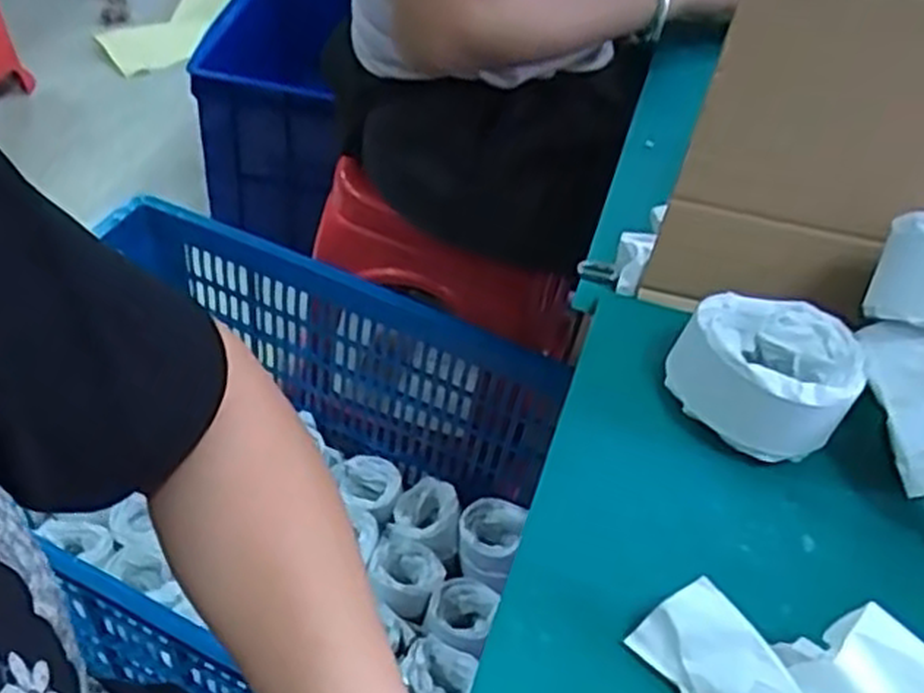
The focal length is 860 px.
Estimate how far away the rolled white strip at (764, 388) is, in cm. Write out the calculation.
Opposite edges: (694, 310), (844, 418)
Physical span ≈ 10.5 cm
Span in the image = √((844 - 694)² + (418 - 310)²) = 185 px
Depth = focal length · physical span / span in the image = 860 · 10.5 / 185 = 48.8 cm
